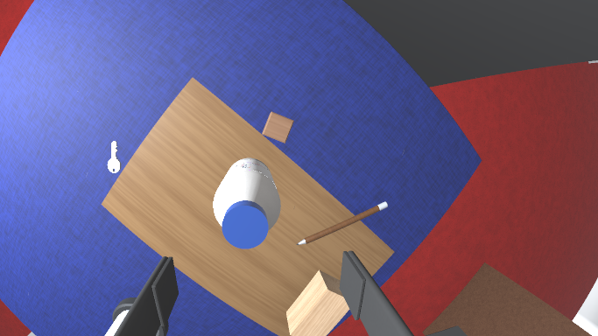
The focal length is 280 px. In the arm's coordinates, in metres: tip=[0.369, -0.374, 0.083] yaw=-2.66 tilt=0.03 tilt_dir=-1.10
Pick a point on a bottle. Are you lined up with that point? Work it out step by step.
Bottle: pixel (247, 214)
Spot straight below the gripper: (256, 217)
Gap right in the image ≈ -0.005 m
Gap up in the image ≈ 0.003 m
Image right, in the arm's axes = (cos(yaw), sin(yaw)) = (cos(-2.66), sin(-2.66)) = (-0.886, -0.463)
Image up, in the arm's axes = (-sin(yaw), cos(yaw)) = (0.463, -0.886)
Move = gap right · image right + gap up · image up = -0.005 · (-0.886, -0.463) + 0.003 · (0.463, -0.886) = (0.006, 0.000) m
New position = tip + move = (0.369, -0.374) + (0.006, 0.000) = (0.375, -0.374) m
Length of the move = √(0.006² + 0.000²) = 0.006 m
Lined up (within 0.02 m)? 0.006 < 0.02, so yes
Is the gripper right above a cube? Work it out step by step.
Cube: pixel (277, 127)
Spot straight below the gripper: (256, 217)
Gap right in the image ≈ 0.027 m
Gap up in the image ≈ 0.057 m
Image right, in the arm's axes = (cos(yaw), sin(yaw)) = (cos(-2.66), sin(-2.66)) = (-0.886, -0.463)
Image up, in the arm's axes = (-sin(yaw), cos(yaw)) = (0.463, -0.886)
Move = gap right · image right + gap up · image up = 0.027 · (-0.886, -0.463) + 0.057 · (0.463, -0.886) = (0.002, -0.063) m
New position = tip + move = (0.369, -0.374) + (0.002, -0.063) = (0.371, -0.437) m
Length of the move = √(0.002² + (-0.063)²) = 0.063 m
Lined up (within 0.02 m)? 0.063 ≥ 0.02, so no
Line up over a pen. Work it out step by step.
Pen: pixel (343, 224)
Spot straight below the gripper: (256, 217)
Gap right in the image ≈ 0.112 m
Gap up in the image ≈ -0.066 m
Image right, in the arm's axes = (cos(yaw), sin(yaw)) = (cos(-2.66), sin(-2.66)) = (-0.886, -0.463)
Image up, in the arm's axes = (-sin(yaw), cos(yaw)) = (0.463, -0.886)
Move = gap right · image right + gap up · image up = 0.112 · (-0.886, -0.463) + (-0.066) · (0.463, -0.886) = (-0.130, 0.007) m
New position = tip + move = (0.369, -0.374) + (-0.130, 0.007) = (0.239, -0.367) m
Length of the move = √((-0.130)² + 0.007²) = 0.130 m
Lined up before moving (within 0.02 m)? 0.130 ≥ 0.02, so no
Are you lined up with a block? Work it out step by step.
Block: pixel (317, 309)
Spot straight below the gripper: (256, 217)
Gap right in the image ≈ 0.072 m
Gap up in the image ≈ -0.164 m
Image right, in the arm's axes = (cos(yaw), sin(yaw)) = (cos(-2.66), sin(-2.66)) = (-0.886, -0.463)
Image up, in the arm's axes = (-sin(yaw), cos(yaw)) = (0.463, -0.886)
Move = gap right · image right + gap up · image up = 0.072 · (-0.886, -0.463) + (-0.164) · (0.463, -0.886) = (-0.140, 0.112) m
New position = tip + move = (0.369, -0.374) + (-0.140, 0.112) = (0.229, -0.262) m
Length of the move = √((-0.140)² + 0.112²) = 0.179 m
Lined up (within 0.02 m)? 0.179 ≥ 0.02, so no
